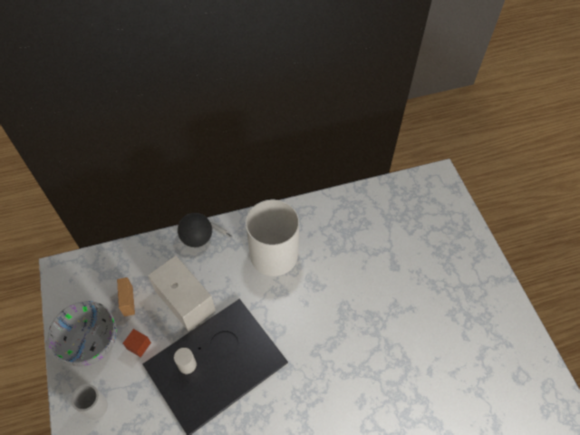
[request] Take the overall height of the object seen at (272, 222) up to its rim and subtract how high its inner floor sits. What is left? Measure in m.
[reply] 0.111 m
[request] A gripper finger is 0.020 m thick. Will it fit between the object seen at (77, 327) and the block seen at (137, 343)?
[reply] no
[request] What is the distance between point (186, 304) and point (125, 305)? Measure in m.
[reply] 0.108 m
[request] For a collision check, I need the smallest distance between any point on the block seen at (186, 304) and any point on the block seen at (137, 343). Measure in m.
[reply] 0.059 m
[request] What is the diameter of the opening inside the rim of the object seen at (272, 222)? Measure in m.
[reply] 0.087 m
